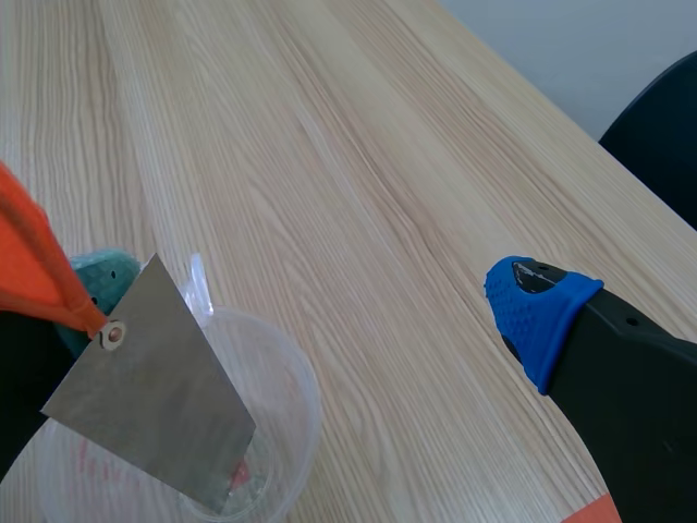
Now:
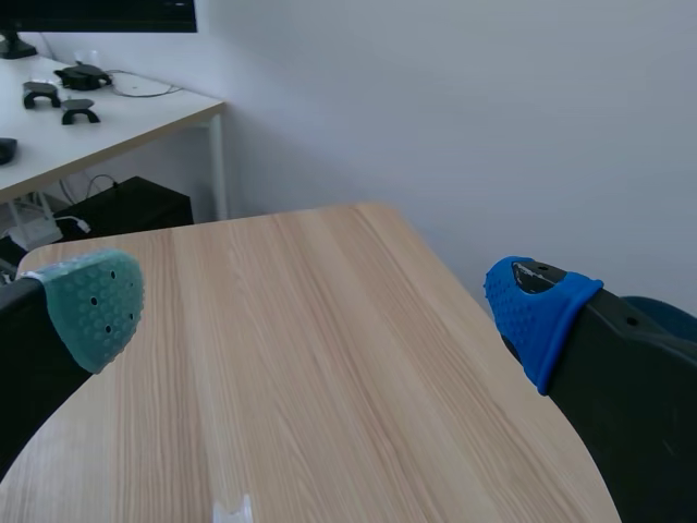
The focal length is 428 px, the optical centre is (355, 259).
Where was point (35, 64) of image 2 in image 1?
out of view
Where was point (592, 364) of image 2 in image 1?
on the gripper
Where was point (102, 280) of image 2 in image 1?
on the gripper
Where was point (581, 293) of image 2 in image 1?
on the gripper
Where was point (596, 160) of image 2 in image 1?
out of view
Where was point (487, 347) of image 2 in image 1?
[527, 123]
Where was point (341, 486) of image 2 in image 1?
[344, 277]
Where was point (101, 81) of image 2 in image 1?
out of view
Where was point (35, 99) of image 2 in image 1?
out of view
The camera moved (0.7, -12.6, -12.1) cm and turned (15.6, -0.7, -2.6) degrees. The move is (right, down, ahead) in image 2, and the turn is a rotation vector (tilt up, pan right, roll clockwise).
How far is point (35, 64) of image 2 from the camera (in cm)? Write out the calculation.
Same point in image 1: out of view, so can't triangulate
Estimated depth ≈ 124.1 cm
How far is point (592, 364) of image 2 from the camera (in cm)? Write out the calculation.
Same point in image 1: it moves with the camera, so can't triangulate
Estimated depth ≈ 8.2 cm
